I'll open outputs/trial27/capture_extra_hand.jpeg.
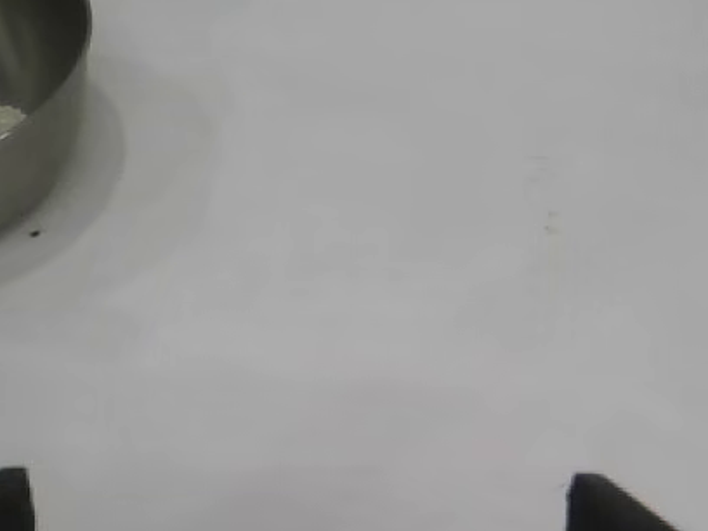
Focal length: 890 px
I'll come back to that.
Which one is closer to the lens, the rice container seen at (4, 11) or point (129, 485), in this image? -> Point (129, 485).
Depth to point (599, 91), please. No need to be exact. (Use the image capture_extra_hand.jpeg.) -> 51 centimeters.
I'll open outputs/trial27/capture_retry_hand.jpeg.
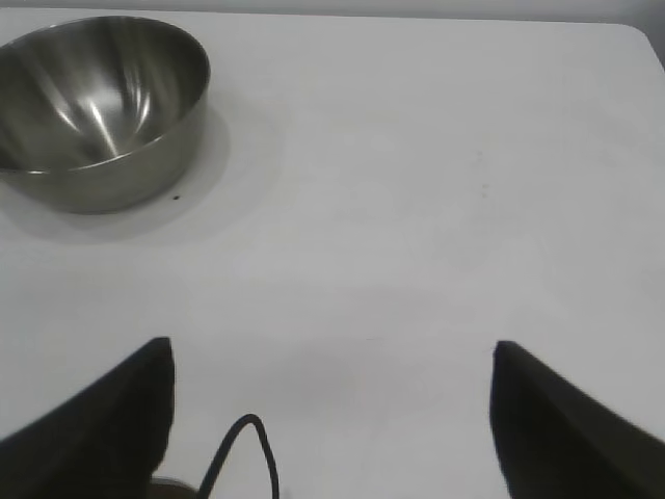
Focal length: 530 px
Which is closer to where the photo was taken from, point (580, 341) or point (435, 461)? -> Point (435, 461).
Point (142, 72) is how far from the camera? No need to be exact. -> 47 centimeters.
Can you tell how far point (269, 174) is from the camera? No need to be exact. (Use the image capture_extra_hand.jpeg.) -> 46 centimeters.
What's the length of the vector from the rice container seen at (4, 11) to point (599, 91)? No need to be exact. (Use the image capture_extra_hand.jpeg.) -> 32 centimeters.
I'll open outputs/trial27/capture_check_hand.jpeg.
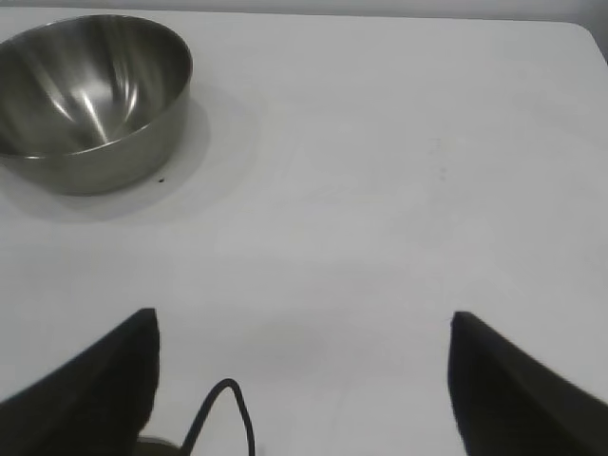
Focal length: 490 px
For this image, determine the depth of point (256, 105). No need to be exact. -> 50 centimeters.
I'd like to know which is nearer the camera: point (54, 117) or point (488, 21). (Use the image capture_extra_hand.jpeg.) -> Point (54, 117).
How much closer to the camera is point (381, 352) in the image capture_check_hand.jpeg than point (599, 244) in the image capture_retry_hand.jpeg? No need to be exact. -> 7 centimeters.
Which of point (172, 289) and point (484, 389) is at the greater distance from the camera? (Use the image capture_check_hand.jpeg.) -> Point (172, 289).
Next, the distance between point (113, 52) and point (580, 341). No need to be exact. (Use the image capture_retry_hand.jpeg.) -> 43 centimeters.
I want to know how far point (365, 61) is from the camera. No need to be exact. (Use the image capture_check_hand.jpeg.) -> 55 centimeters.
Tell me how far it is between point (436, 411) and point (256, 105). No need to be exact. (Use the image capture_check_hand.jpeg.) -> 33 centimeters.
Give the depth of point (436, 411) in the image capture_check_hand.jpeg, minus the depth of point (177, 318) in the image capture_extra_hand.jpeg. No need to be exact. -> -9 centimeters.
